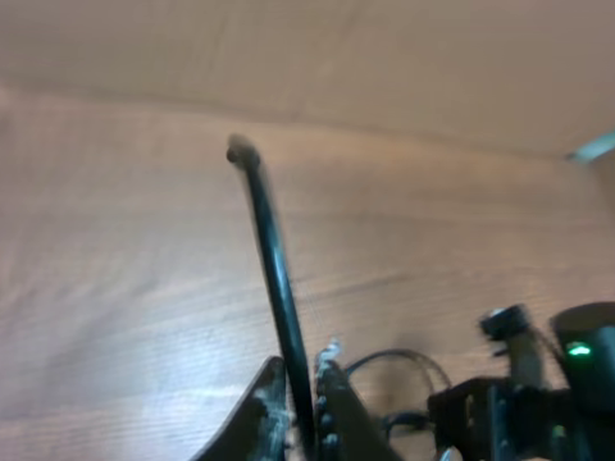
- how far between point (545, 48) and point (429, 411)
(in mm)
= 531
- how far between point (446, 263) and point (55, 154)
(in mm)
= 556
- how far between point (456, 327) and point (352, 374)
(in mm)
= 192
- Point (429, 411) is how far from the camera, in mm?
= 437
